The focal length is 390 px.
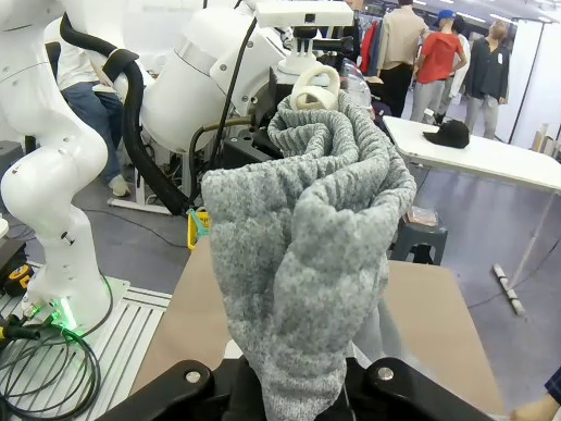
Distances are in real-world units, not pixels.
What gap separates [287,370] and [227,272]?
2.5 cm

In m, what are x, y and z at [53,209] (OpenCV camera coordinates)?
(-0.376, -0.001, 0.583)

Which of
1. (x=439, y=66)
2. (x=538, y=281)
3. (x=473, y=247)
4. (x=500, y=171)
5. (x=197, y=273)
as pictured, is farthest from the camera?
(x=439, y=66)

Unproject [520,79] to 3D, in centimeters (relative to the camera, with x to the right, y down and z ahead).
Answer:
(357.2, -196.0, 493.8)

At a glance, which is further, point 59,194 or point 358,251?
point 59,194

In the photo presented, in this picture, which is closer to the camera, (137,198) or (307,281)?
(307,281)

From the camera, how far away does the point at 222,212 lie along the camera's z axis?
82 millimetres

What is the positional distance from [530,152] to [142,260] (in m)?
2.342

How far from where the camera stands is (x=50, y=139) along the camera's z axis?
0.613m

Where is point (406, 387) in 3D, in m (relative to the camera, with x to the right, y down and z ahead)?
(0.030, 0.044, 0.087)

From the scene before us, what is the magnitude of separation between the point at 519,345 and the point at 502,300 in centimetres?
39.0

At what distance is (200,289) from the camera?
0.715m

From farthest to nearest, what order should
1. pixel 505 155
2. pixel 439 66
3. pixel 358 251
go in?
pixel 439 66, pixel 505 155, pixel 358 251

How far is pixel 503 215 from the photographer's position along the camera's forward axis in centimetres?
314.1

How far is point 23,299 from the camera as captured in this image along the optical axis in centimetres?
72.0

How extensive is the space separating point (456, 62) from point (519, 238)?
185.9 centimetres

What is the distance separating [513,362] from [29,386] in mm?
2019

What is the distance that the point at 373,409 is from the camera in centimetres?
9.0

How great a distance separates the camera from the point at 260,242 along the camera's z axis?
8.2 cm

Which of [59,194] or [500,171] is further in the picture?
[500,171]

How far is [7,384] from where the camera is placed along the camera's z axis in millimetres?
574

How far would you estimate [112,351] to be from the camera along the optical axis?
71.1 centimetres

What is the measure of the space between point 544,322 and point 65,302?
94.50 inches
